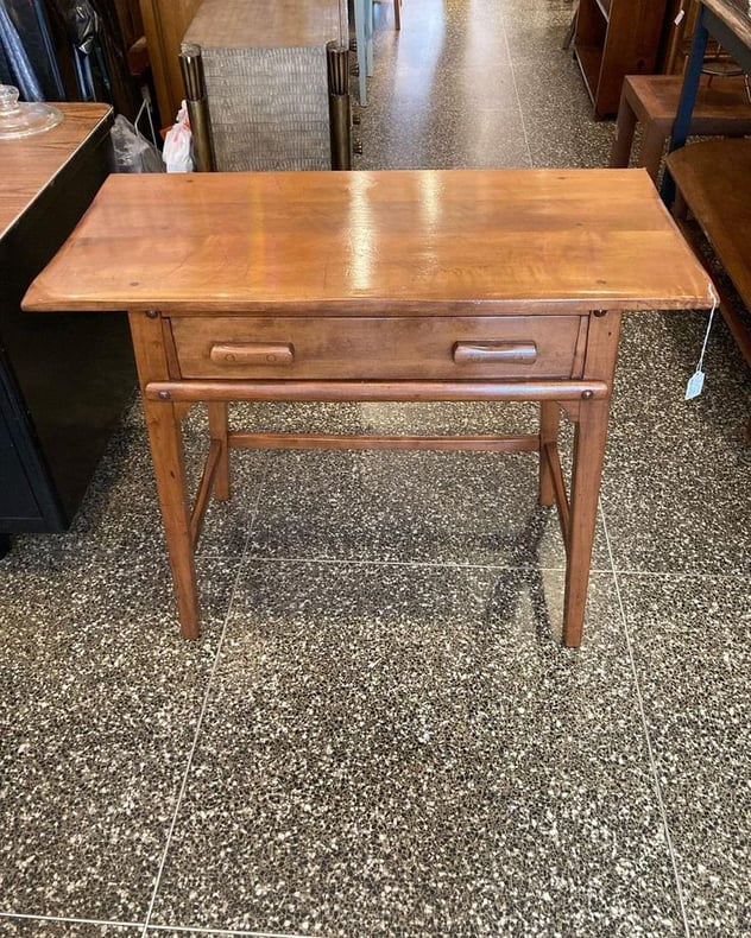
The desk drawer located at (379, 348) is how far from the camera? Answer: 1.96m.
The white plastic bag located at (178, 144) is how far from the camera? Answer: 3.42m.
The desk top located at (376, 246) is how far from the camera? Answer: 1.99m.
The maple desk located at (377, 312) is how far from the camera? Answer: 1.90m.
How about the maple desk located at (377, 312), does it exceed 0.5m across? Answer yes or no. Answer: Yes.
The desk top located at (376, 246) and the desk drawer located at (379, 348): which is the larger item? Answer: The desk top.
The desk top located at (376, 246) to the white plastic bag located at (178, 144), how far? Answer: 1.61m.
